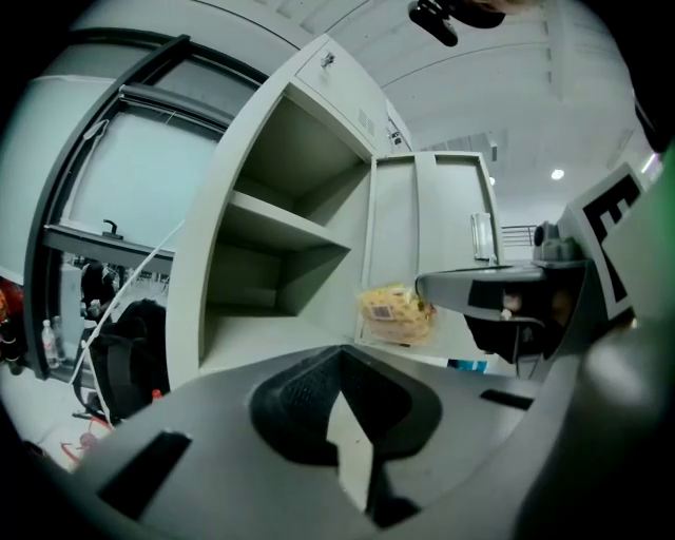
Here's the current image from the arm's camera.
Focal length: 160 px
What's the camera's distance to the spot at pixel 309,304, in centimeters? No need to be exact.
43 centimeters
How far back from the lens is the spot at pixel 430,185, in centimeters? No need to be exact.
27 centimeters
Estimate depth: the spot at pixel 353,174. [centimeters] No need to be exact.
40 centimeters
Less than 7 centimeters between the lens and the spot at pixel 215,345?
No
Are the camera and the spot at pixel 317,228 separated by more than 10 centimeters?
Yes
